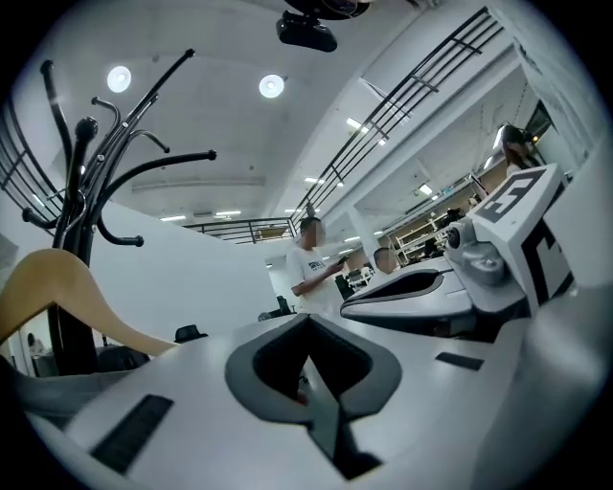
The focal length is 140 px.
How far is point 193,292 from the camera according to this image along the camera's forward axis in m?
1.626

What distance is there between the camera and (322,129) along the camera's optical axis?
3472 mm

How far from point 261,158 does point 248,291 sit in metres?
4.225

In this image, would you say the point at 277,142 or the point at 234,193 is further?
the point at 234,193

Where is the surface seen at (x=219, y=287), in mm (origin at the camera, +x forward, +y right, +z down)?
(1887, -1273, 622)

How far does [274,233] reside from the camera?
484.8 cm

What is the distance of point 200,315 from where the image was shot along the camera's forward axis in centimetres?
153.8

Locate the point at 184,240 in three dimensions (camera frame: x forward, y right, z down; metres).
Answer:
(1.863, -1.910, -0.071)

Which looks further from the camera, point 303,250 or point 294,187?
point 294,187

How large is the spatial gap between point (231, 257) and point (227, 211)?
4507mm

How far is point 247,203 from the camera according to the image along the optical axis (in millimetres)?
5908

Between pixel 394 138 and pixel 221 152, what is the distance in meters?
4.563

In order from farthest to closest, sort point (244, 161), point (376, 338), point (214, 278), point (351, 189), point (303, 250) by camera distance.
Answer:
point (244, 161)
point (351, 189)
point (214, 278)
point (303, 250)
point (376, 338)

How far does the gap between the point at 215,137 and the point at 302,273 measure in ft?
15.172

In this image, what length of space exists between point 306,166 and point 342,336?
5.274m

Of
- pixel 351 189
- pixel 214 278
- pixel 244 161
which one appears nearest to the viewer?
pixel 214 278

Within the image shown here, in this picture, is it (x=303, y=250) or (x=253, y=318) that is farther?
(x=253, y=318)

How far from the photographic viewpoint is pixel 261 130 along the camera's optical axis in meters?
3.411

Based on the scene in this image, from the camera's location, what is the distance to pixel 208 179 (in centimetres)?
419.1

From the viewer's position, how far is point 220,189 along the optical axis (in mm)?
4741

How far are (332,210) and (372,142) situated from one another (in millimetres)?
1834

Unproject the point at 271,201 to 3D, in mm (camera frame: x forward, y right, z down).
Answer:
(5959, -1514, -1882)

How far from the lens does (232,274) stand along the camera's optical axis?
6.931ft
